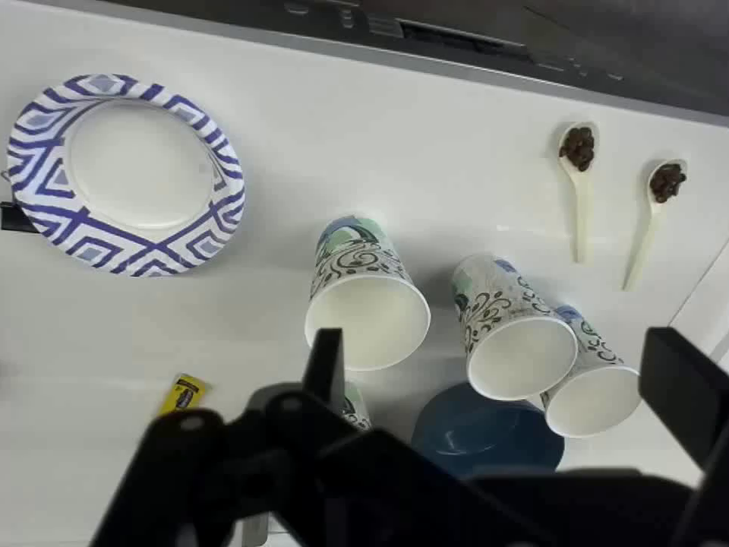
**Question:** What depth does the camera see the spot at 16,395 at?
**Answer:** 21.2in

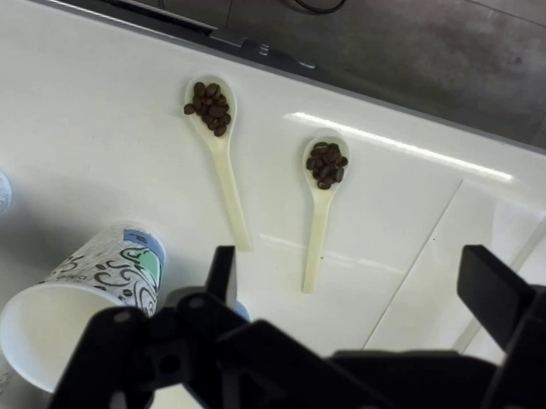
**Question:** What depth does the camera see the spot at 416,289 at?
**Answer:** 14.8in

